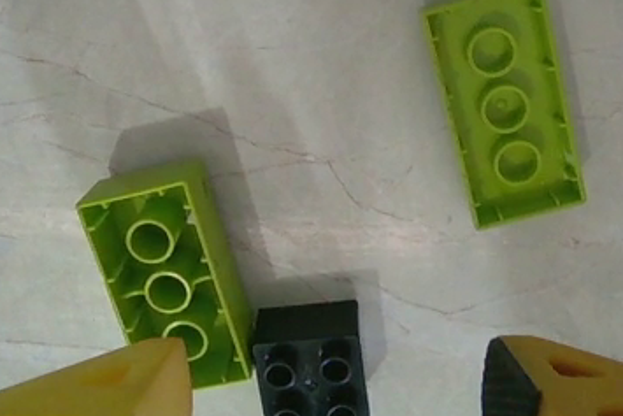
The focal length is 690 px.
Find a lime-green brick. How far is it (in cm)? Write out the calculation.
Location: (150, 222)
Opposite edges: (135, 172), (203, 386)
Size in the image = sqrt((203 - 135)^2 + (386 - 172)^2) = 225 px
Physical size: about 6.6 cm
Depth = focal length * physical size / size in the image = 690 * 6.6 / 225 = 20.2 cm
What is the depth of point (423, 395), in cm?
22.5
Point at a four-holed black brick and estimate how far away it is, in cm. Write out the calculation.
Location: (306, 344)
Opposite edges: (257, 374), (361, 362)
Size in the image = sqrt((361 - 257)^2 + (374 - 362)^2) = 105 px
Physical size: about 3.0 cm
Depth = focal length * physical size / size in the image = 690 * 3.0 / 105 = 19.7 cm
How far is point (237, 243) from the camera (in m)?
0.211
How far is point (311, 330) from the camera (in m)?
0.202
